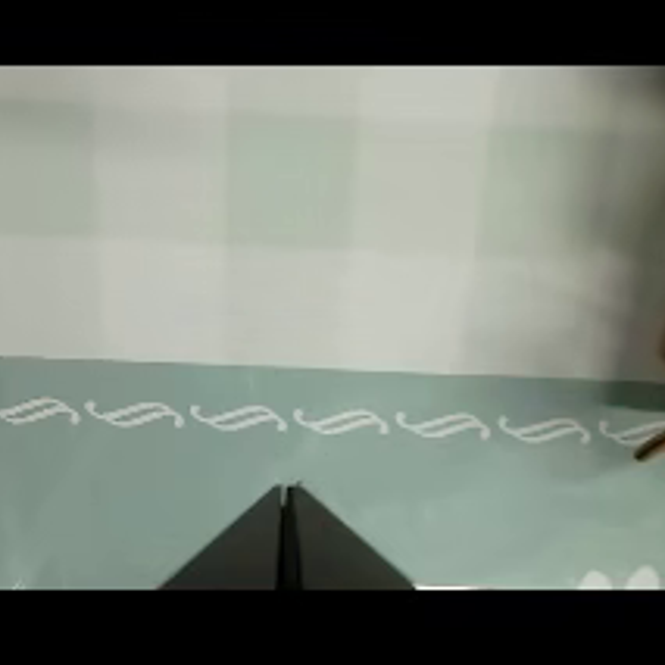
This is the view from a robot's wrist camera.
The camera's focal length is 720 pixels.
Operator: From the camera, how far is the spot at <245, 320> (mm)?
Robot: The camera is 254 mm from the spot at <245, 320>.
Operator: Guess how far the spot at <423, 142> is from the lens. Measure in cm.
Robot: Roughly 24.2 cm.
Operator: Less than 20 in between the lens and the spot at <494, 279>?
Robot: Yes.
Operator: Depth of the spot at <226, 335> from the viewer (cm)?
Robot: Approximately 25.5 cm.
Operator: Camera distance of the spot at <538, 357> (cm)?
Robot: Depth: 26.9 cm.
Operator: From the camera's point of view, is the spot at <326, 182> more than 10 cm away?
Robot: Yes.
